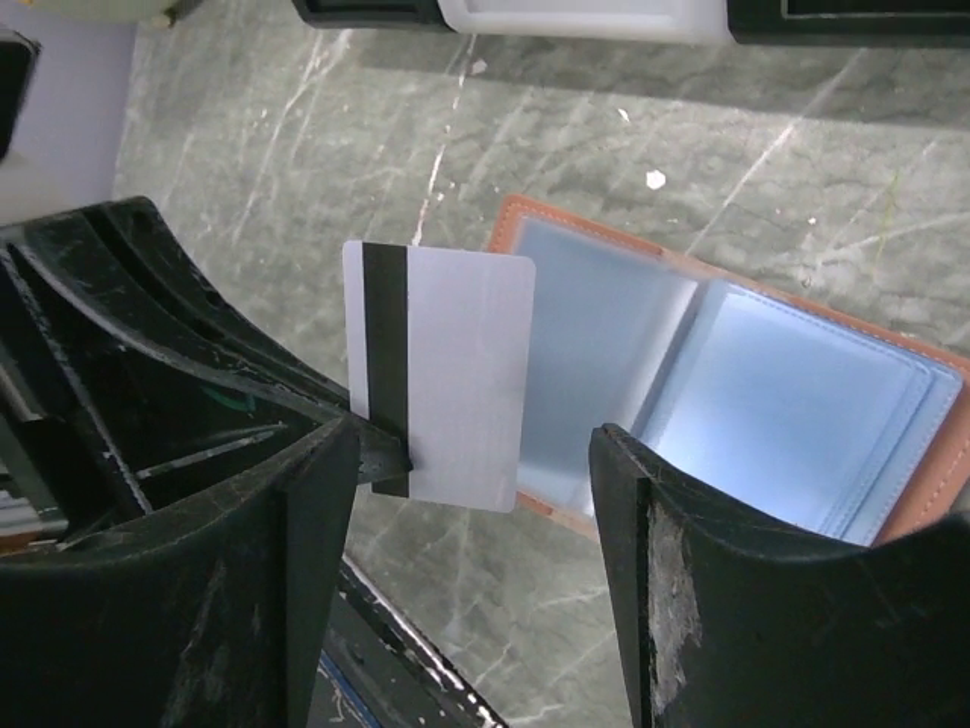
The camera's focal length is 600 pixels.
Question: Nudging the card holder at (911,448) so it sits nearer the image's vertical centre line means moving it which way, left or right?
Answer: left

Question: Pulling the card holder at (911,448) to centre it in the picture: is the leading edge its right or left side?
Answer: left

